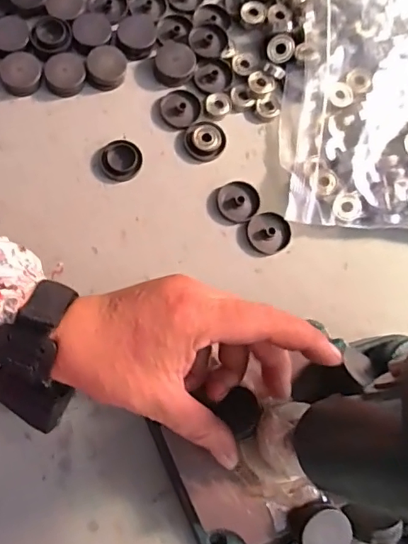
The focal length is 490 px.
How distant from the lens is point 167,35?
0.428 m

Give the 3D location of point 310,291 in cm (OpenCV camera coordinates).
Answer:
(7.5, 1.5, 39.9)

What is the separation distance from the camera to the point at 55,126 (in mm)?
384

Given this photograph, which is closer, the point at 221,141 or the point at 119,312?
the point at 119,312

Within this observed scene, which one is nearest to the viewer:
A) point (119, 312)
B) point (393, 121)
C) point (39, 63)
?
point (119, 312)

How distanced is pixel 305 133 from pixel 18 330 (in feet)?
0.936

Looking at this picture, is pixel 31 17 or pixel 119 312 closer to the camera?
pixel 119 312

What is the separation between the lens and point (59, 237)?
367 mm

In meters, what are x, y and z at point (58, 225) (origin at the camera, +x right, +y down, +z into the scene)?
(-0.116, -0.037, 0.369)

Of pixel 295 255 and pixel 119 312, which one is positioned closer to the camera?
pixel 119 312

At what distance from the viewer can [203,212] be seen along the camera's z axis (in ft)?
1.304

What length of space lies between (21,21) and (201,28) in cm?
15.0

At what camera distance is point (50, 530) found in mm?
315

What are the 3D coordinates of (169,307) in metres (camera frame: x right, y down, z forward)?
(-0.021, 0.019, 0.265)

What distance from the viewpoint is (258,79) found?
0.424 metres

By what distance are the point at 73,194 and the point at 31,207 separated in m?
0.035

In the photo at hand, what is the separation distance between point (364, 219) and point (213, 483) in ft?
0.755

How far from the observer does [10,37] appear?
15.11 inches

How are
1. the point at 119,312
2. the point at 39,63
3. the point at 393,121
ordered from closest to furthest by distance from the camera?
the point at 119,312, the point at 39,63, the point at 393,121

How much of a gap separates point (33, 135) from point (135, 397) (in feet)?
0.763

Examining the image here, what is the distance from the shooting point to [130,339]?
0.858 feet

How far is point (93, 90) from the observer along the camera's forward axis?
40.1 centimetres

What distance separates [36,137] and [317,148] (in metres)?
0.226
